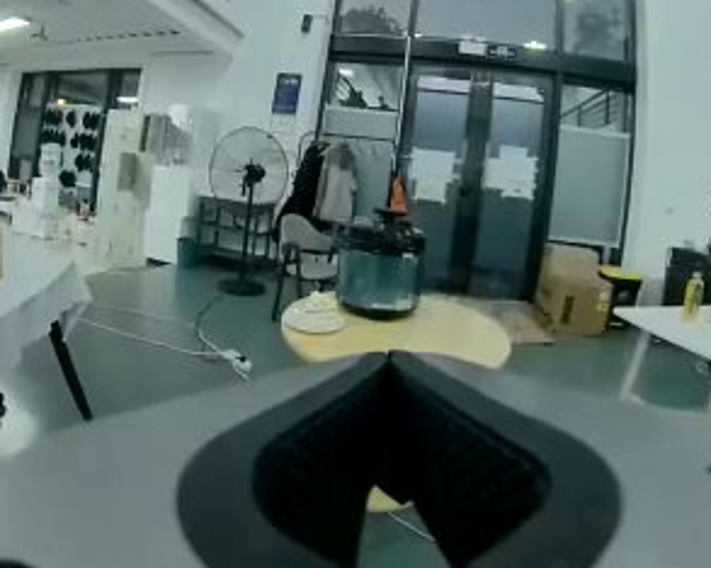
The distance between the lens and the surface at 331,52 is 3.5 meters.
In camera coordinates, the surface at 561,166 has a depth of 3.4 meters.
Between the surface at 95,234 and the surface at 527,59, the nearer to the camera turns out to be the surface at 527,59.
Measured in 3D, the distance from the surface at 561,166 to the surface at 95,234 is 5.3 meters.
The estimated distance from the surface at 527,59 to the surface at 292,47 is 2.6 meters.
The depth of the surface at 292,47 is 3.3 meters.
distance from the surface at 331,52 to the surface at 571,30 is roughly 2.8 meters
